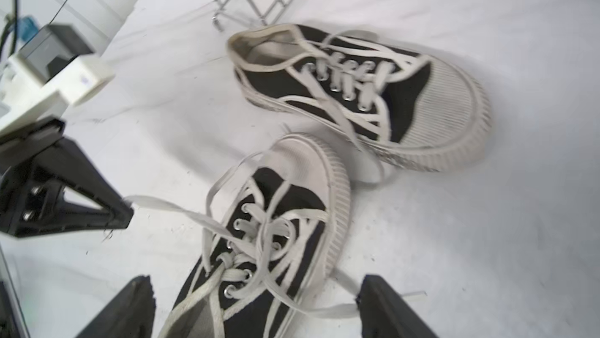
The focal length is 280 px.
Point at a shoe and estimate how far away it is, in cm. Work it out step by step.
Pixel: (407, 106)
Edge pixels: (228, 41), (486, 138)
Apparent size = √((486 − 228)² + (138 − 41)²) = 276 px
Actual size ≈ 23.4 cm
Depth = focal length × actual size ÷ apparent size = 280 × 23.4 ÷ 276 = 23.7 cm
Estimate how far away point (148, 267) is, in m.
0.332
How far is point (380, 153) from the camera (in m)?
0.237
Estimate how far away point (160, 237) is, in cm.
34.2
